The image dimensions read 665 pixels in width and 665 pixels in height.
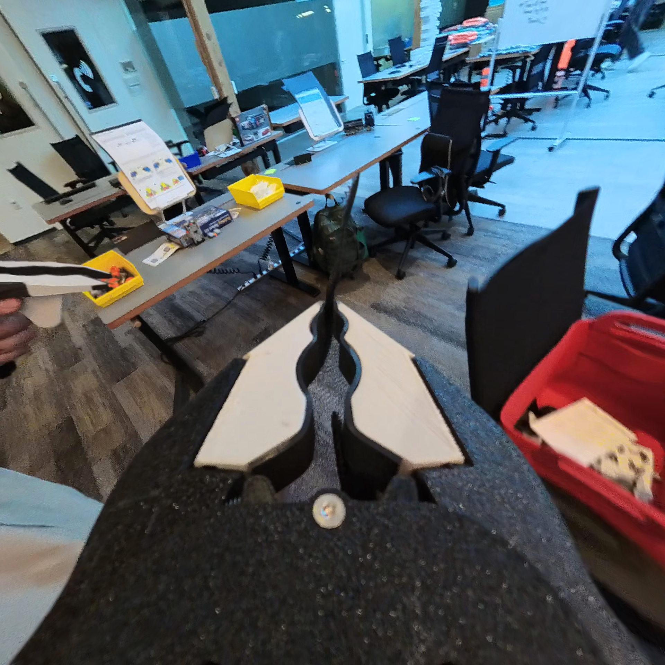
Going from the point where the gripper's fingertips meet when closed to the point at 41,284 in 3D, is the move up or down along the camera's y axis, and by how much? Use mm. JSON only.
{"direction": "up", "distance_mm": 35}

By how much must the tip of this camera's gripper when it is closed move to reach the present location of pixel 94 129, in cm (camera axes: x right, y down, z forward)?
(-364.9, -309.3, 412.4)

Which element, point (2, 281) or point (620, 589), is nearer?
point (2, 281)

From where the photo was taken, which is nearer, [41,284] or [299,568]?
[299,568]

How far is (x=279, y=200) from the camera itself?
5.782 ft

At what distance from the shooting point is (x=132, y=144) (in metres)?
1.529

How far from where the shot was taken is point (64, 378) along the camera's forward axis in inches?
81.23

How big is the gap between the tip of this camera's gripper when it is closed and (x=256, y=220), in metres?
1.646

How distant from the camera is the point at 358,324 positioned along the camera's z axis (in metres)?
0.113

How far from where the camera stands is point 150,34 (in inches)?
158.48

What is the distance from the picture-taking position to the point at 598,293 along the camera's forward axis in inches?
62.00

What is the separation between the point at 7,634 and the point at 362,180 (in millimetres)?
4180

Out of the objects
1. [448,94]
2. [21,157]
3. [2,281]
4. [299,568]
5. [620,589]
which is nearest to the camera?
[299,568]

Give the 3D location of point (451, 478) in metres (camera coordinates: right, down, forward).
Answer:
(0.026, 0.032, 0.061)

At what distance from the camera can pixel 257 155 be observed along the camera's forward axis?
10.617 ft

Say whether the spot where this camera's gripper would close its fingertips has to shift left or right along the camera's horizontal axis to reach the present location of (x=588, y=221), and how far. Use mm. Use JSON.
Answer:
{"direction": "right", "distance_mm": 560}

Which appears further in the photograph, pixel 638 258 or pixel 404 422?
pixel 638 258

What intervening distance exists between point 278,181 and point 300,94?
955 mm

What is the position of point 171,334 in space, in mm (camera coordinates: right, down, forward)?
(-1273, 12, 2204)

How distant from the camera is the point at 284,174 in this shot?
2.030 meters

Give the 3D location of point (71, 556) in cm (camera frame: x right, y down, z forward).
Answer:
(-20.7, 17.8, 22.1)

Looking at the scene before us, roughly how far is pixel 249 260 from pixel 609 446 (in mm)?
2771

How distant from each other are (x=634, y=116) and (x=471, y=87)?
12.152 ft

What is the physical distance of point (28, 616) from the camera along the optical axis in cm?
20.3

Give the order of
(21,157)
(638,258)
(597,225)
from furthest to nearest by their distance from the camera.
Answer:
(21,157)
(597,225)
(638,258)

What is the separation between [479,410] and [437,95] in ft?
8.349

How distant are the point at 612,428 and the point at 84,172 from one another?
240.90 inches
